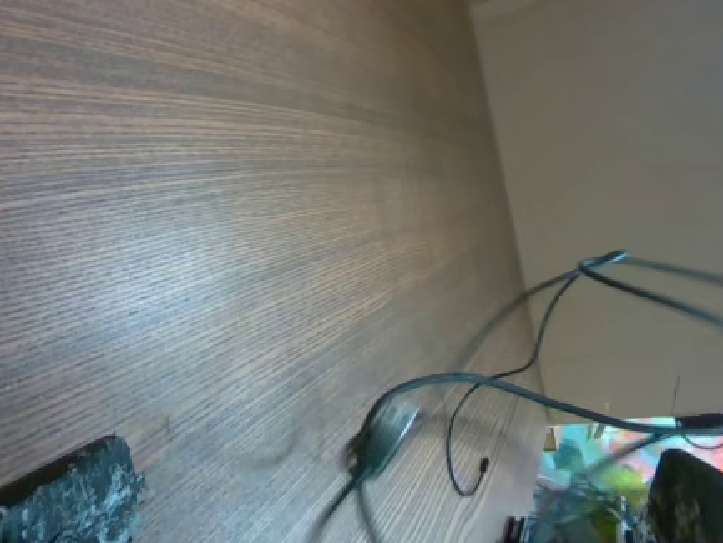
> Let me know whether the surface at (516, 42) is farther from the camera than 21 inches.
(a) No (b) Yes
b
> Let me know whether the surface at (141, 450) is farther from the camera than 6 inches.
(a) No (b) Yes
b
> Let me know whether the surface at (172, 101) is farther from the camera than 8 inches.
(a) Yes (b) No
a
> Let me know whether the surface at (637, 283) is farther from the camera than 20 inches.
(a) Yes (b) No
a
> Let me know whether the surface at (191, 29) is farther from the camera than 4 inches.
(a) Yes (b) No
a
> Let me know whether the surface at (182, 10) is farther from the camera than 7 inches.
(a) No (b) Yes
b
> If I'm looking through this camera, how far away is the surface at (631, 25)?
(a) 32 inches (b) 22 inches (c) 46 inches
a
